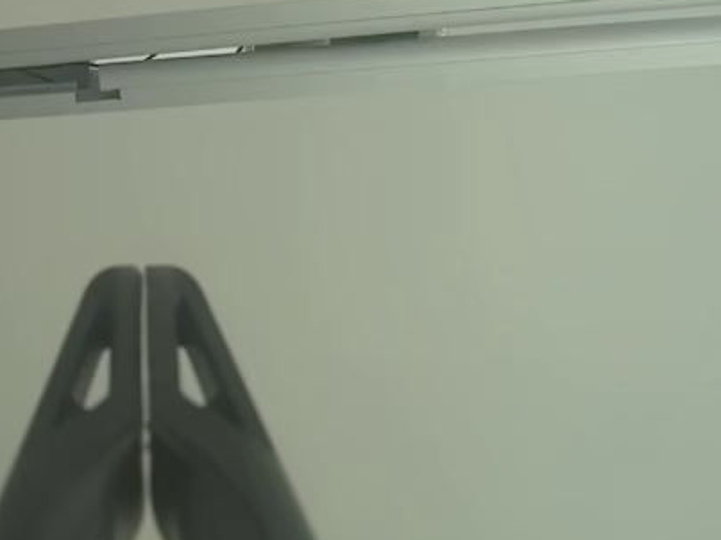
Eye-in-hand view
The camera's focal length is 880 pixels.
is the point at x=598, y=397 nearer to camera compared to the point at x=426, y=70
Yes or no?

no

46 cm — is the point at x=689, y=523 closer than that to the camera? Yes or no?

no

What's the depth to the point at x=430, y=38? Roughly is fine.

71 cm

